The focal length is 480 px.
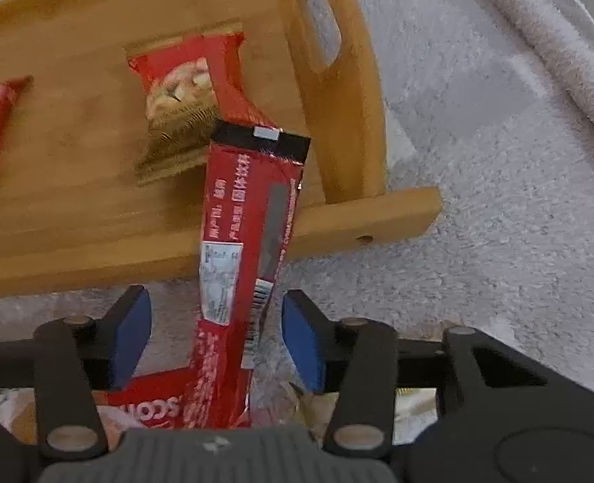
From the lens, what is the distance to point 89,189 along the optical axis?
0.730ft

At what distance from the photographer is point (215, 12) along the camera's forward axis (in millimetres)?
275

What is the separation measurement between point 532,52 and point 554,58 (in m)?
0.02

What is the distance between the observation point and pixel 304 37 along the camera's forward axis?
0.801 ft

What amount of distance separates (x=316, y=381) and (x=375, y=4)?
0.833ft

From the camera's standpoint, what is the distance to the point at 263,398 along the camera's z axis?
0.18 m

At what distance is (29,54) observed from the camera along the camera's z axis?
280mm

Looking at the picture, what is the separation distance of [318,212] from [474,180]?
82 millimetres

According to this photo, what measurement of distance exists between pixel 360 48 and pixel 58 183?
16.2cm

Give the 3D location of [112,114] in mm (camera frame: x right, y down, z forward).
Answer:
(-98, -67, 243)

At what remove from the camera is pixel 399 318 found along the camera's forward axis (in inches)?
7.51

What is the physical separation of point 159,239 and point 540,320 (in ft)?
0.52

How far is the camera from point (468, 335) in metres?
0.09

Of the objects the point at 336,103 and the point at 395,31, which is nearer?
the point at 336,103

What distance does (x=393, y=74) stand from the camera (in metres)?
0.25

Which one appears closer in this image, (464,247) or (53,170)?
(464,247)

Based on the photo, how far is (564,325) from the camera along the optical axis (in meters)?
0.18

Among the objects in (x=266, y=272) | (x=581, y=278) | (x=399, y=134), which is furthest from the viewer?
(x=399, y=134)

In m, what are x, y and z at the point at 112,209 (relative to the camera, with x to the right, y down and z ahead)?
(-0.085, -0.014, 0.216)

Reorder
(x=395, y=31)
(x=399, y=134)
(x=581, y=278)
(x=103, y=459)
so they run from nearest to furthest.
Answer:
1. (x=103, y=459)
2. (x=581, y=278)
3. (x=399, y=134)
4. (x=395, y=31)

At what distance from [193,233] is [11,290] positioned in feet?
0.31

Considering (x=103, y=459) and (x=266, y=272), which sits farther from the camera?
(x=266, y=272)

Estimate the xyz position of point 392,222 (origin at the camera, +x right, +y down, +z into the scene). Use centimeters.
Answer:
(3.6, -0.7, 18.1)
